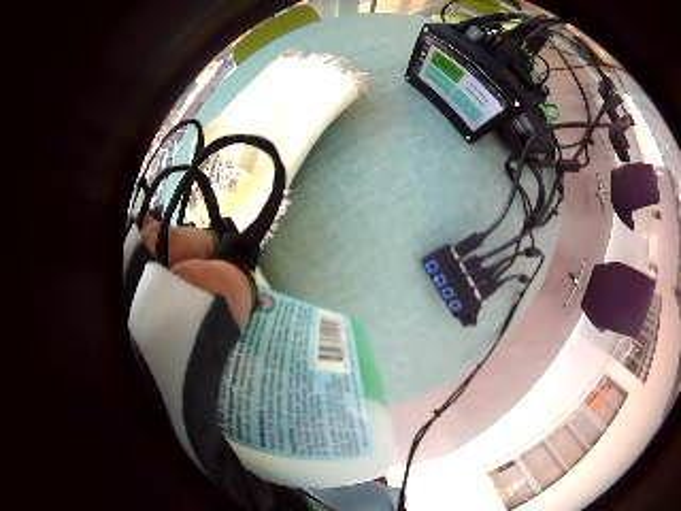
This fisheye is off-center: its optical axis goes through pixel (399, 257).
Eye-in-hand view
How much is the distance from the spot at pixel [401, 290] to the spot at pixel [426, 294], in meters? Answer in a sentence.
From the spot at pixel [401, 290] to the spot at pixel [426, 294] it is 0.035 meters.
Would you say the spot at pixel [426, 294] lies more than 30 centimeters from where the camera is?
no
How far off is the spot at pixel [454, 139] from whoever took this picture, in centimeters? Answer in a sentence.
The range from the camera to the spot at pixel [454, 139] is 18.3 centimeters.
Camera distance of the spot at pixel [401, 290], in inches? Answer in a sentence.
Along the camera's viewing axis, the spot at pixel [401, 290] is 8.3 inches out.
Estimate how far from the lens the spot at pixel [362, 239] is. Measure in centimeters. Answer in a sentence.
The estimated depth of the spot at pixel [362, 239] from the camera is 19.0 centimeters.
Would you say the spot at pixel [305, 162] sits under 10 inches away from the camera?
yes
